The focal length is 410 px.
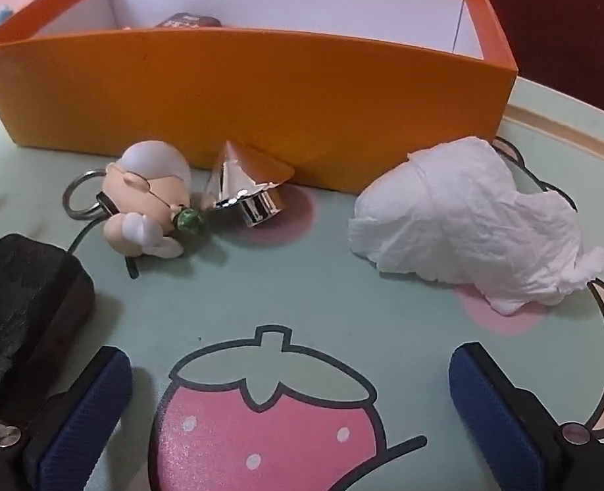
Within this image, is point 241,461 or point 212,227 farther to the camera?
point 212,227

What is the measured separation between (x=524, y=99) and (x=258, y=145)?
0.567ft

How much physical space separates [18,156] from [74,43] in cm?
9.8

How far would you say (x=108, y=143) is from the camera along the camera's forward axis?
165mm

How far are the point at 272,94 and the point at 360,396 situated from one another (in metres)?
0.099

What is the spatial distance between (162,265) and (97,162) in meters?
0.074

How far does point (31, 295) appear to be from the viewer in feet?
0.332

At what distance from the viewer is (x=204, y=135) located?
14.8 centimetres

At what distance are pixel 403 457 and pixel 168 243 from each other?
100 mm

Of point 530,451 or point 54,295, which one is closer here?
point 530,451

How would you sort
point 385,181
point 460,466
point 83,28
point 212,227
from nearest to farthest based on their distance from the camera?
point 460,466 < point 385,181 < point 212,227 < point 83,28

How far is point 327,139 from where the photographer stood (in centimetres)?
13.8

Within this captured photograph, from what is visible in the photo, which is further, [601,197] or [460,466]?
[601,197]

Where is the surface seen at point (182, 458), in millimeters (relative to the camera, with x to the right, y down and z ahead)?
(-33, 61, 100)

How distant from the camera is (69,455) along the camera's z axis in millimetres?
70

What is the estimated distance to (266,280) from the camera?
0.136 m

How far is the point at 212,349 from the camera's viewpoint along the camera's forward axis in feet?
0.397

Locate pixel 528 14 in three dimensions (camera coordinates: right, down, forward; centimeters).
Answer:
(47.5, -47.1, 64.2)

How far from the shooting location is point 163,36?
11.4 cm

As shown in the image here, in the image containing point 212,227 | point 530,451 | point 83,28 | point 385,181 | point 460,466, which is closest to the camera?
point 530,451

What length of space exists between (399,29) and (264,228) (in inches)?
5.98

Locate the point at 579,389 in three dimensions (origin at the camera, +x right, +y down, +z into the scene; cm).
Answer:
(9.6, 5.0, 10.9)

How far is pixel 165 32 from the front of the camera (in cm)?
11.3
